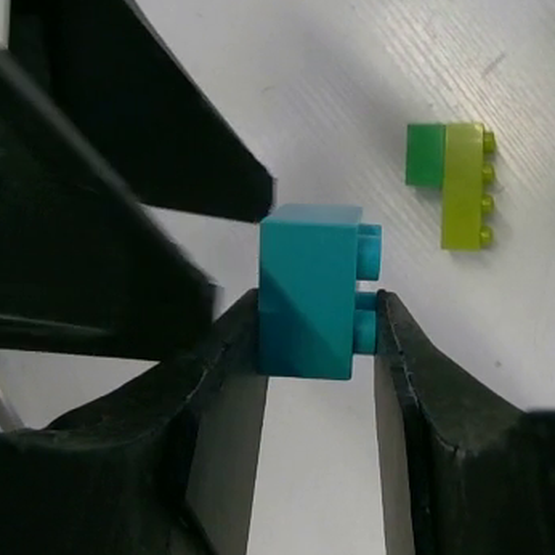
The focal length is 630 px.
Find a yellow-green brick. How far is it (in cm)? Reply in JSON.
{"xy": [467, 201], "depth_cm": 31.1}
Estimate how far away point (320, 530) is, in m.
0.360
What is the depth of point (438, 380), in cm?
9.1
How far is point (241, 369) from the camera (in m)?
0.101
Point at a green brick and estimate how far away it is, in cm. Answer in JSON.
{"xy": [424, 141], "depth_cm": 31.8}
